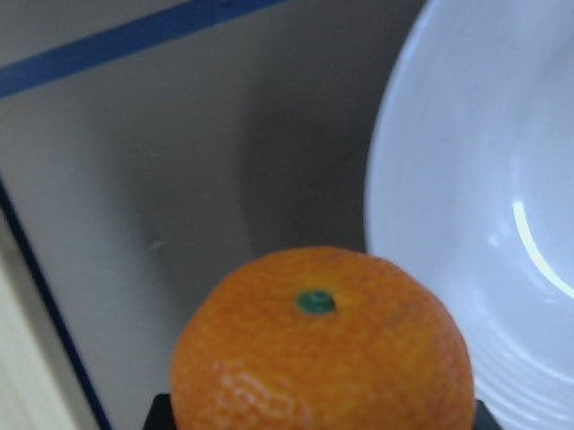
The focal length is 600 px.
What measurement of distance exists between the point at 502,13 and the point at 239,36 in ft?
0.265

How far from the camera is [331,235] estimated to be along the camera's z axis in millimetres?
223

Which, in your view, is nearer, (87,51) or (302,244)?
(87,51)

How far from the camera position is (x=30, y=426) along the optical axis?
0.778 ft

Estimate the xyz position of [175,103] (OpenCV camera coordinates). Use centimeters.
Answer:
(-3.8, -3.8, 20.4)

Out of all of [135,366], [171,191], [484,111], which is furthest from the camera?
[135,366]

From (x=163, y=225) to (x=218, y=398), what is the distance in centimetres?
11.3

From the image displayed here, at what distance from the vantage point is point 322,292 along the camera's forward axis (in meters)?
0.126

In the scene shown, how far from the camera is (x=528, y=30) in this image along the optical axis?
0.602 ft

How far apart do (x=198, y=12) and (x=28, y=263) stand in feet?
0.367

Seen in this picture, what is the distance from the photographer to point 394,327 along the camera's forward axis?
0.393 feet

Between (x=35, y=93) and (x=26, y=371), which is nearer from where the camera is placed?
(x=35, y=93)

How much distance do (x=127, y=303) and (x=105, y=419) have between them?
5.6 cm

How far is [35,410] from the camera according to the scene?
0.235 meters

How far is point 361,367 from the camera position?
0.112 metres

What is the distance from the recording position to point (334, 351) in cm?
11.4

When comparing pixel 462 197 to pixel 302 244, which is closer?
pixel 462 197

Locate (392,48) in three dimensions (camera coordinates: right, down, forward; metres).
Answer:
(0.035, -0.056, 0.202)

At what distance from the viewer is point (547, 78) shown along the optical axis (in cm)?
19.9

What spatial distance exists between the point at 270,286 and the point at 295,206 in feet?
0.301

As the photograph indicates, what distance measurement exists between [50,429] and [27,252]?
0.076 m

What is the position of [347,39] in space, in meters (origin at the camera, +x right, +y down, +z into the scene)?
(0.020, -0.058, 0.200)

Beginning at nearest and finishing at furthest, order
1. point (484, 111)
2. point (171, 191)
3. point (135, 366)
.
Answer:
point (484, 111)
point (171, 191)
point (135, 366)
